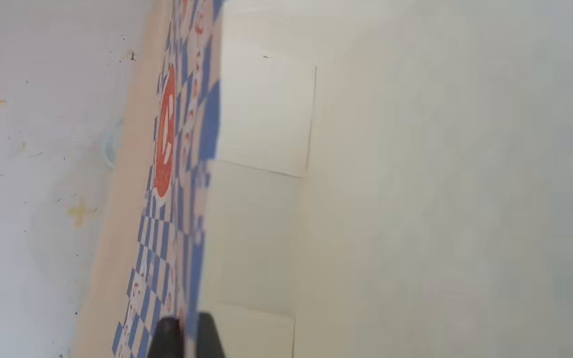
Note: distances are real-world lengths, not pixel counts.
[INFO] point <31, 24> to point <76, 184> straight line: 16.5 centimeters
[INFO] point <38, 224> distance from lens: 36.9 centimeters
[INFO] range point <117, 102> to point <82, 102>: 3.3 centimeters
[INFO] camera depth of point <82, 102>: 39.2 centimeters
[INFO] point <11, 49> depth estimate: 39.7 centimeters
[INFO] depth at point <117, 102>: 39.4 centimeters
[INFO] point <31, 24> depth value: 40.3 centimeters
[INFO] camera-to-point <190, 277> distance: 8.8 centimeters
